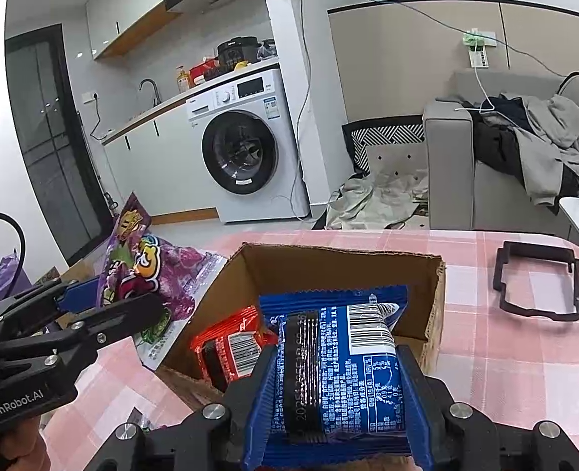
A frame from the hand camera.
Tell me how far into the scene the spot at (487, 258) sits, measured from the camera. The depth is 38 cm.
I'd like the distance from the camera to the spot at (426, 427). I'd estimate 6 cm.
I need to know: is the spot at (198, 116) over 400 cm from the camera? no
